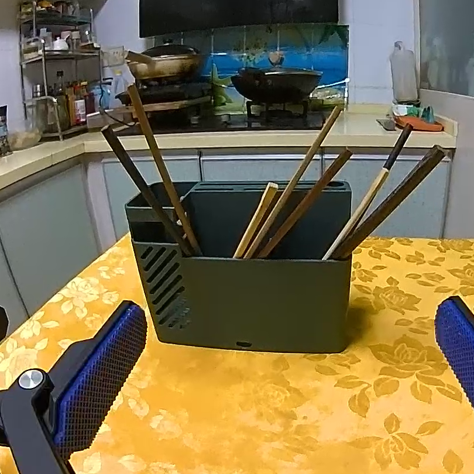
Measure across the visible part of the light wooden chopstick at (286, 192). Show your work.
Physical size ≈ 16.1 cm
Edge pixels: (247, 257), (339, 106)
Size in pixels = √((339 - 247)² + (257 - 106)²) = 177 px
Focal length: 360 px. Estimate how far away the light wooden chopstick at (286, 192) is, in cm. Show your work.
Depth = focal length · physical size / size in pixels = 360 · 16.1 / 177 = 32.7 cm
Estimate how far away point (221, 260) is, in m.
0.316
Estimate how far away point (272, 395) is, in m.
0.297
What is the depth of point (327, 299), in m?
0.325
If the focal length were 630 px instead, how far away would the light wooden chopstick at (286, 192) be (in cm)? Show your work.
Depth = focal length · physical size / size in pixels = 630 · 16.1 / 177 = 57.3 cm
